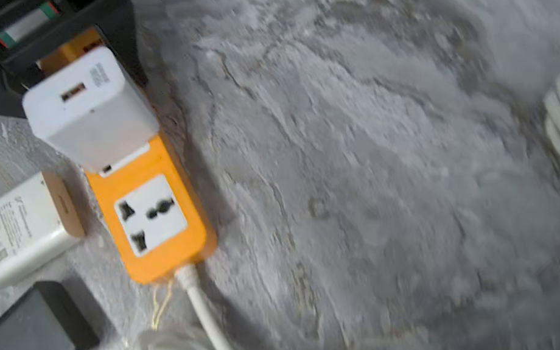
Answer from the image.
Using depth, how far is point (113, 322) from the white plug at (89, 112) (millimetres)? Roughly 125 millimetres.
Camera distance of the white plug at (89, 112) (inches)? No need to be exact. Maybe 7 inches.
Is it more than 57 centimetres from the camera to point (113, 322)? No.
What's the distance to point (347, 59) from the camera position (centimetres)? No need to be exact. 28 centimetres.
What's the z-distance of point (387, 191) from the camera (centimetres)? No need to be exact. Depth: 26 centimetres.
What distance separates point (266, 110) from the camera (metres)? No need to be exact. Looks like 0.27 metres.
